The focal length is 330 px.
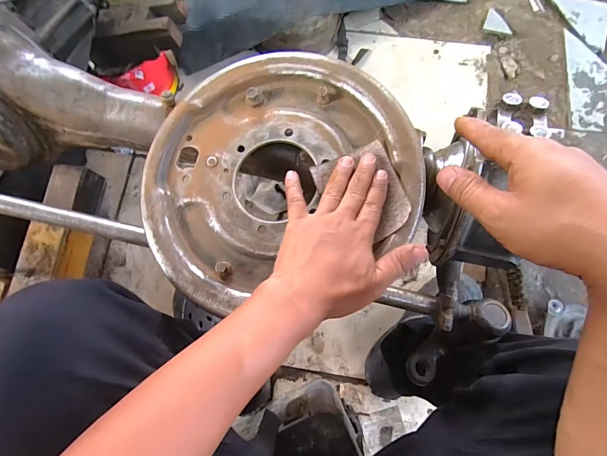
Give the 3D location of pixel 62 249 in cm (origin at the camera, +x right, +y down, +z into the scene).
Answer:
(-40.1, 3.6, 55.2)

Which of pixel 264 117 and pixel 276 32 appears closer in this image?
pixel 264 117

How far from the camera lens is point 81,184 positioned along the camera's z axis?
58.0 cm

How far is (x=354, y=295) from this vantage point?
0.917ft

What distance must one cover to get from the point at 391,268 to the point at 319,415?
0.897 ft

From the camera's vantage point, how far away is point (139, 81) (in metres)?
0.67

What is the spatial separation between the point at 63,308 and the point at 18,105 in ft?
0.94

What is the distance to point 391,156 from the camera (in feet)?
1.13

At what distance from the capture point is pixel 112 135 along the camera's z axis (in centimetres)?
42.4

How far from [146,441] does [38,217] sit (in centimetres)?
30.3

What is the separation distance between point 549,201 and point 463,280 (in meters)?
0.50

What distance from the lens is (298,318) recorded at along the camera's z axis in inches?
9.94

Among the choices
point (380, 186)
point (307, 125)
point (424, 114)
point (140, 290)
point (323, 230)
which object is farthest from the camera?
point (424, 114)

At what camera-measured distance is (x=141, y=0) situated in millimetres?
589

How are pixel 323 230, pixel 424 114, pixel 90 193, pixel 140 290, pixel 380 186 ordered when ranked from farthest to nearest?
pixel 424 114 > pixel 140 290 > pixel 90 193 > pixel 380 186 > pixel 323 230

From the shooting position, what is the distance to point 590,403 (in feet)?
0.60

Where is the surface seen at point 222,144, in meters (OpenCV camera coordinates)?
(-0.093, -0.095, 0.379)

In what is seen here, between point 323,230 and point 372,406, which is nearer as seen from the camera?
point 323,230

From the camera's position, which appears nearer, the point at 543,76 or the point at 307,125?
the point at 307,125

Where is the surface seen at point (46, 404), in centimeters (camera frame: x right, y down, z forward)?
(-20.0, 13.8, 25.9)

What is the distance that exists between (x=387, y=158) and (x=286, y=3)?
513mm

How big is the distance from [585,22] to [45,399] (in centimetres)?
116.7

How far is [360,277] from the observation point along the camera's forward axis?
0.924 feet
